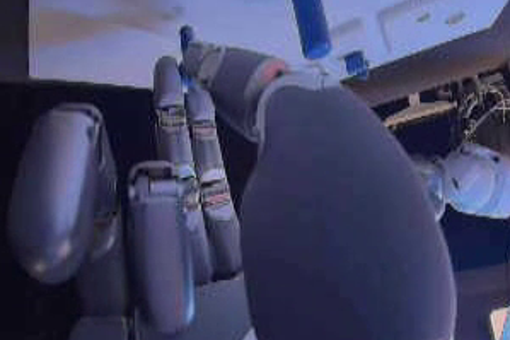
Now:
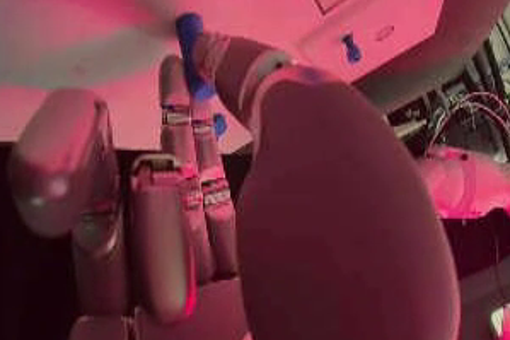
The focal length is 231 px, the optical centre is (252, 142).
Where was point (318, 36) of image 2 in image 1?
[401, 12]
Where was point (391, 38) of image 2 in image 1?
[459, 24]
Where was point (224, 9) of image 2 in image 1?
out of view
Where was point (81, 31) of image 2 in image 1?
out of view
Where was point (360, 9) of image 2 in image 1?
out of view
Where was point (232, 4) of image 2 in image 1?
out of view
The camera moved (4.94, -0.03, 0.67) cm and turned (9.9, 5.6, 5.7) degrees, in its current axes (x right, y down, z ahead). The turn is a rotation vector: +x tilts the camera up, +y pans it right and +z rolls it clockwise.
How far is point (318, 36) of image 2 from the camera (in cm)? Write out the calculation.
Same point in image 1: (401, 12)
Lens distortion: too large to triangulate
Estimated depth ≈ 18.9 cm
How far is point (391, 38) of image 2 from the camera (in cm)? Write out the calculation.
Same point in image 1: (459, 24)
Lens distortion: too large to triangulate
Estimated depth ≈ 23.1 cm
